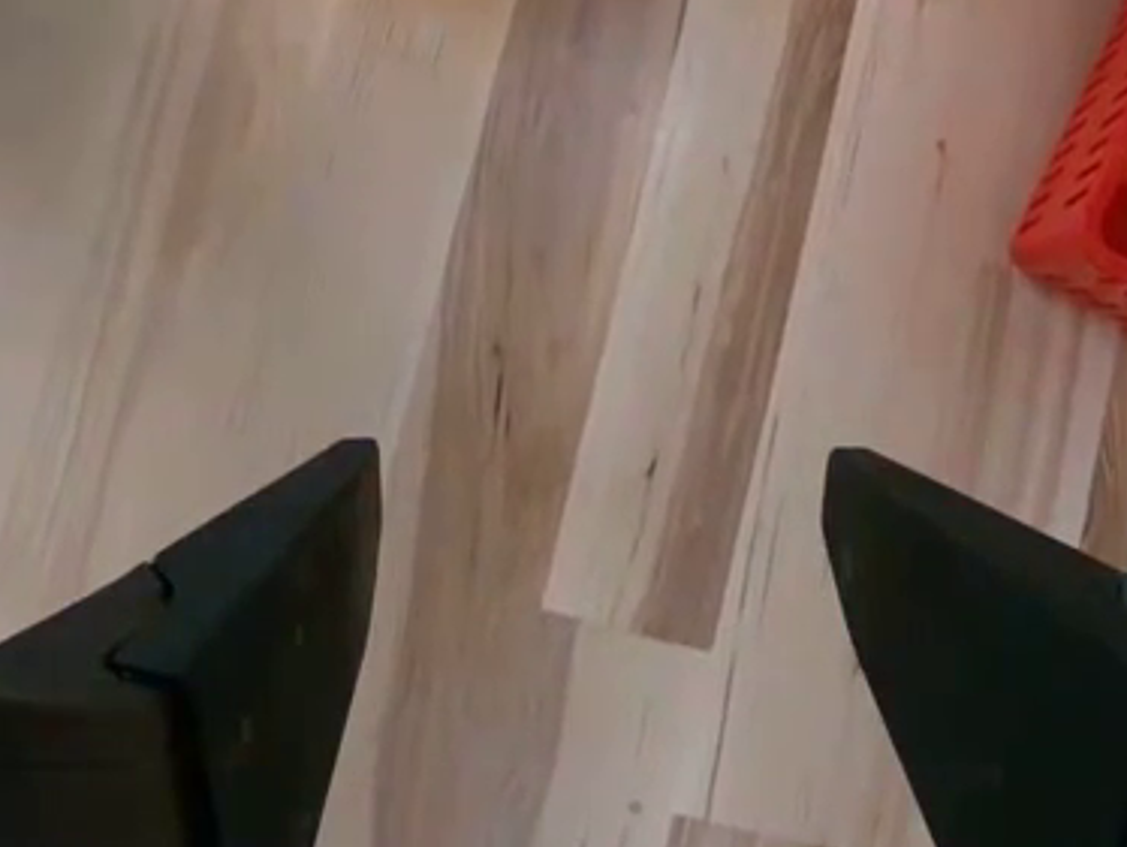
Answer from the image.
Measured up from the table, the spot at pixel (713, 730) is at 0.000 m.
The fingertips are 0.134 m off the table.
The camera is 0.244 m above the table.
